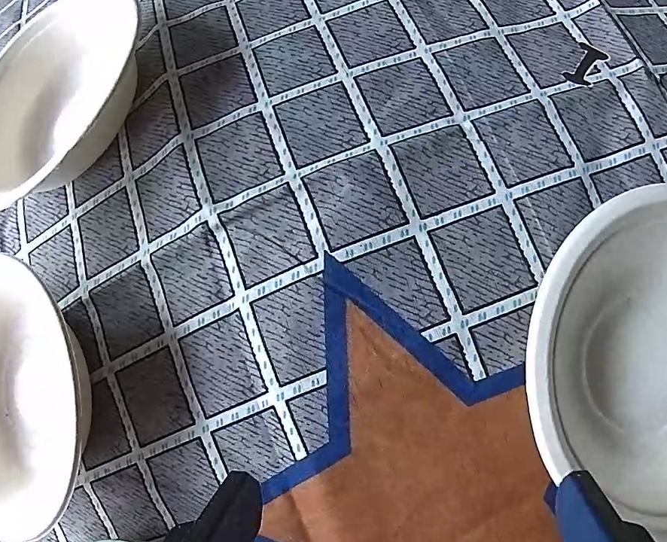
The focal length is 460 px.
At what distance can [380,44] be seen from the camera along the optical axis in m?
0.224

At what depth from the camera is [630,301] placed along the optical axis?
17.3 cm

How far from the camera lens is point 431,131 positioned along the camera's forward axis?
8.30 inches

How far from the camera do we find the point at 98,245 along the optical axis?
236mm

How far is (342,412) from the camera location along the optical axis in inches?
7.77

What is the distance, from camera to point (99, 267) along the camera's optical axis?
0.234 meters

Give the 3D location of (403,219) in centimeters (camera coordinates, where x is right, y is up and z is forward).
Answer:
(3.1, 2.4, 20.7)

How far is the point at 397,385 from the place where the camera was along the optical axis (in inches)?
7.68

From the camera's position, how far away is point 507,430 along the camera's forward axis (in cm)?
18.3

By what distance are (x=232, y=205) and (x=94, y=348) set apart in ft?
0.353

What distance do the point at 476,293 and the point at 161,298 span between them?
0.498ft

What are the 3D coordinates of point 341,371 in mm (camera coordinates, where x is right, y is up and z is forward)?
(3, -44, 201)

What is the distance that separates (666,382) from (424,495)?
0.124 m

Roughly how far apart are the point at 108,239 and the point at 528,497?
250 mm

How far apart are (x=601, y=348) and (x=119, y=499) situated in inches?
10.04

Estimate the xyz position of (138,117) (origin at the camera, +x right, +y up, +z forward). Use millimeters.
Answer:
(-115, 92, 244)

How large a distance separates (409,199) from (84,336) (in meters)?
0.186

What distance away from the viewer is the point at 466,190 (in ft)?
0.674
